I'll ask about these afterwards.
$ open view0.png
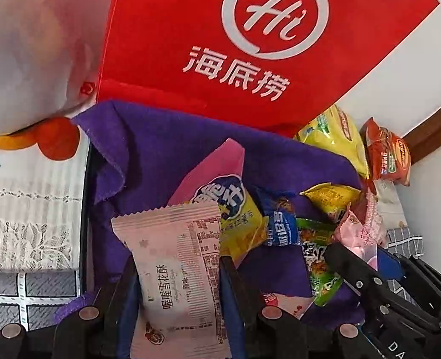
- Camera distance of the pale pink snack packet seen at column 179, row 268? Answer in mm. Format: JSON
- {"estimate_mm": 103}
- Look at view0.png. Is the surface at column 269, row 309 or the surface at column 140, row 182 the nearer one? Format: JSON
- {"estimate": "surface at column 269, row 309"}
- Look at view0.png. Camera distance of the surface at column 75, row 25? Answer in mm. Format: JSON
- {"estimate_mm": 171}
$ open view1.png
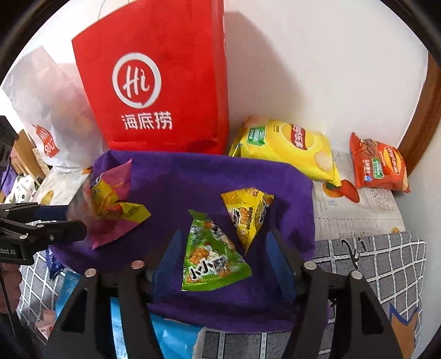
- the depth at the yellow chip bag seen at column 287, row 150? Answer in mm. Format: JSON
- {"estimate_mm": 244}
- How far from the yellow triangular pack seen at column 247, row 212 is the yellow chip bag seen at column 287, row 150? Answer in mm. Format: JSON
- {"estimate_mm": 137}
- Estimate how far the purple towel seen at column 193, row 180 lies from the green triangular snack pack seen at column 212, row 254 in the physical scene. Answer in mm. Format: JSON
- {"estimate_mm": 129}
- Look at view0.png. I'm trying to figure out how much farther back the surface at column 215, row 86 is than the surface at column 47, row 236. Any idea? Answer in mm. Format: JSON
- {"estimate_mm": 64}
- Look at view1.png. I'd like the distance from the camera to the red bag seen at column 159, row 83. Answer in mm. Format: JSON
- {"estimate_mm": 171}
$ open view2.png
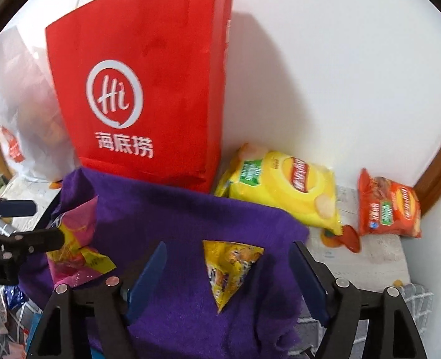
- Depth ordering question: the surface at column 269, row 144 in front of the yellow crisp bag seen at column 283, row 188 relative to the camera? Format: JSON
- {"estimate": false}
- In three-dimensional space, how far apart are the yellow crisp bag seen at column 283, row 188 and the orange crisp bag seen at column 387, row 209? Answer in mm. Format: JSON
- {"estimate_mm": 208}
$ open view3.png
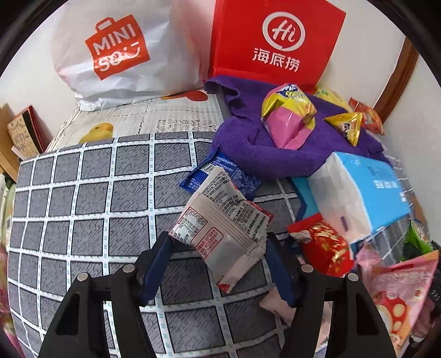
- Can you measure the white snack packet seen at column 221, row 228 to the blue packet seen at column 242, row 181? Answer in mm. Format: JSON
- {"estimate_mm": 55}
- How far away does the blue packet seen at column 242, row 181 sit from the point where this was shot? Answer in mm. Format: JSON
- {"estimate_mm": 148}
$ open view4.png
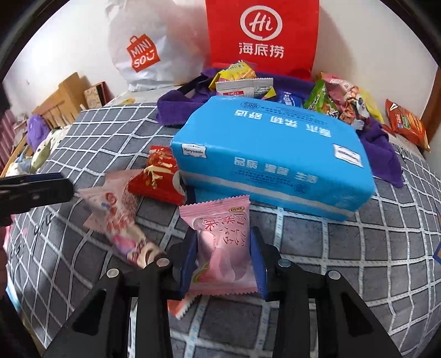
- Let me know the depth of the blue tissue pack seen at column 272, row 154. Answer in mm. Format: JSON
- {"estimate_mm": 102}
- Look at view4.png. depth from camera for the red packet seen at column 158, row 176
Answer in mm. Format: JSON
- {"estimate_mm": 138}
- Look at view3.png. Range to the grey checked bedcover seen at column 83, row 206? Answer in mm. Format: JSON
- {"estimate_mm": 123}
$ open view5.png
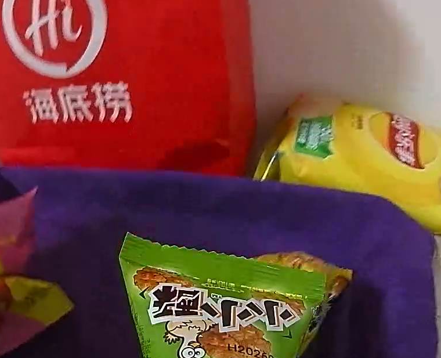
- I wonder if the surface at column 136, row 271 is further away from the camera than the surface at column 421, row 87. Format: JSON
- {"estimate": false}
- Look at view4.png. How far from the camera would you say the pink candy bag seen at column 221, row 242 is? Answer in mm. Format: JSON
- {"estimate_mm": 102}
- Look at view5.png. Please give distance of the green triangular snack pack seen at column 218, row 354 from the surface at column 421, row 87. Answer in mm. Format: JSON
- {"estimate_mm": 300}
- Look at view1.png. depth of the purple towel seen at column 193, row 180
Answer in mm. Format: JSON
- {"estimate_mm": 249}
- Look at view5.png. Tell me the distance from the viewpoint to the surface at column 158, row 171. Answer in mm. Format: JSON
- {"estimate_mm": 248}
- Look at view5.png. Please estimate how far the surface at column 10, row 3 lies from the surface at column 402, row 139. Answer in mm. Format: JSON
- {"estimate_mm": 298}
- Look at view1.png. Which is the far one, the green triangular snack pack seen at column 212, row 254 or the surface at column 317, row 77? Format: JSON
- {"estimate": "surface at column 317, row 77"}
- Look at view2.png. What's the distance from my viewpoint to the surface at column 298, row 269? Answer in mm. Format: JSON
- {"estimate_mm": 89}
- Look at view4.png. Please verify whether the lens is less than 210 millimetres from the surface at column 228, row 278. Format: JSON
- {"estimate": true}
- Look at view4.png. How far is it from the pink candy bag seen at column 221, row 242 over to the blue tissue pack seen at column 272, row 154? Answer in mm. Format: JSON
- {"estimate_mm": 64}
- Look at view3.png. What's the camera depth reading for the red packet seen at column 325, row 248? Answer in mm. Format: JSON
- {"estimate_mm": 110}
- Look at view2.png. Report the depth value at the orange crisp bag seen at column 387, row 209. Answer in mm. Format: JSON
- {"estimate_mm": 239}
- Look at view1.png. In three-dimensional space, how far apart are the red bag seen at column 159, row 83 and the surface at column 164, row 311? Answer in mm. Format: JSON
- {"estimate_mm": 245}
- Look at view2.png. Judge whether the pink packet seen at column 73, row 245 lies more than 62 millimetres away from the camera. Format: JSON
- {"estimate": true}
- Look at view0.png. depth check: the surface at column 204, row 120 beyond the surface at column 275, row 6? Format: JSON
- {"estimate": true}
